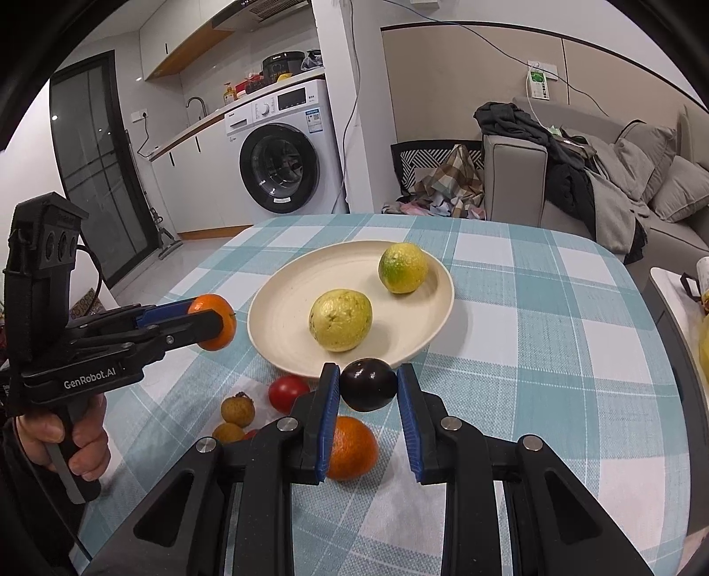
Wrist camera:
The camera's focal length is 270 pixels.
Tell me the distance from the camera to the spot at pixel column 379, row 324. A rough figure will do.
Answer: 25 cm.
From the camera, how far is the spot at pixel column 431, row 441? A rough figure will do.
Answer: 7 cm.
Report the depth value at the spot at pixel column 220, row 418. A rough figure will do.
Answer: 19 cm.
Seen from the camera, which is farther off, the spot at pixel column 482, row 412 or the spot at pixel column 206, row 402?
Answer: The spot at pixel column 206, row 402.
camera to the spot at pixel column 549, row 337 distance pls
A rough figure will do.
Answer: 20 cm.
